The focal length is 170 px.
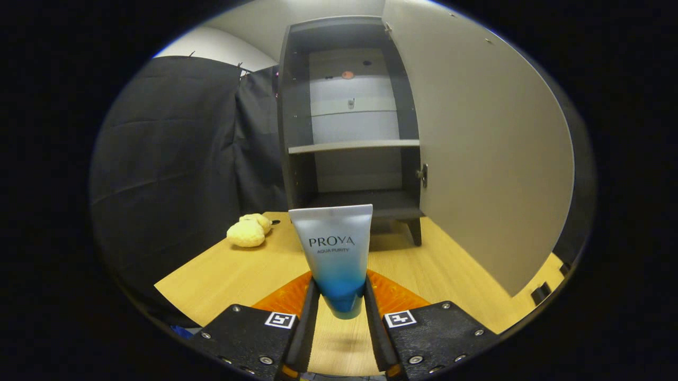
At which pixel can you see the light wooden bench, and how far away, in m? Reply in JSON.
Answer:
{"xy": [223, 275], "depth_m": 0.332}

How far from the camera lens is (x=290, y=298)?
0.288ft

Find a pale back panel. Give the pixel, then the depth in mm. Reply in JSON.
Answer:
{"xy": [349, 121], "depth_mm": 607}

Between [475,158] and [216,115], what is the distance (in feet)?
4.17

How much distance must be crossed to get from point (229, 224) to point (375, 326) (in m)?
1.07

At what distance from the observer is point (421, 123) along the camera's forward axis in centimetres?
33.1

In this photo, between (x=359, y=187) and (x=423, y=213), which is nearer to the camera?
(x=423, y=213)

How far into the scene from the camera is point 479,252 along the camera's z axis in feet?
0.56

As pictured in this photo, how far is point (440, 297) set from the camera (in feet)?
0.78

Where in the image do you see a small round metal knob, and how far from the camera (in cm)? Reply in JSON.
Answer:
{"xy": [421, 174], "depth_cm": 36.1}

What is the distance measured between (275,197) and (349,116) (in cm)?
67.4

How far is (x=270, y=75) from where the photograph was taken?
36.06 inches

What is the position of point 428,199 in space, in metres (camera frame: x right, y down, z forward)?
(0.187, 0.006, 0.353)

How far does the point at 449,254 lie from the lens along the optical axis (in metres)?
0.37

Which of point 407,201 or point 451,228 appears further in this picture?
point 407,201

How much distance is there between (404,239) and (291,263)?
1.100 ft

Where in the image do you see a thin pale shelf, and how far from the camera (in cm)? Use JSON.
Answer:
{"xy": [353, 146], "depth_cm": 36.9}

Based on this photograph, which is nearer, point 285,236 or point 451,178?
point 451,178

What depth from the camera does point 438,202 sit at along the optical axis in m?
0.30

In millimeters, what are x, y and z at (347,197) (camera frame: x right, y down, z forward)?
(14, -1, 572)

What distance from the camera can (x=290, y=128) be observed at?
0.41m
